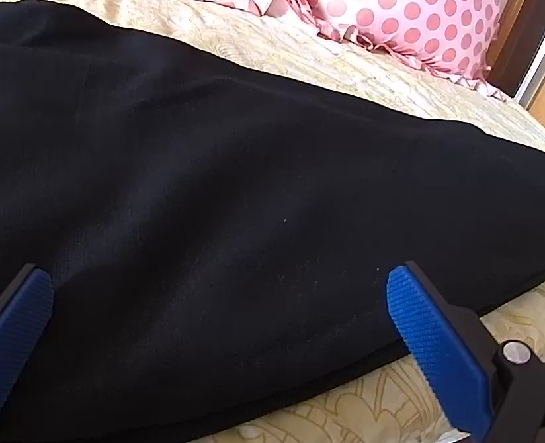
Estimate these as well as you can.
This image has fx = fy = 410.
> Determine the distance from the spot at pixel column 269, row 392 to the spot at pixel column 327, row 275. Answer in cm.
5.9 cm.
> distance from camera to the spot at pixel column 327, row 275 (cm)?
16.0 cm.
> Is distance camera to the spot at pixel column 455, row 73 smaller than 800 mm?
Yes.
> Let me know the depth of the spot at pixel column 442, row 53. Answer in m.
0.573 m.
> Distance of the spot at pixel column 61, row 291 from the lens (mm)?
104 mm.
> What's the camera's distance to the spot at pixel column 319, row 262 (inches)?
6.5 in.
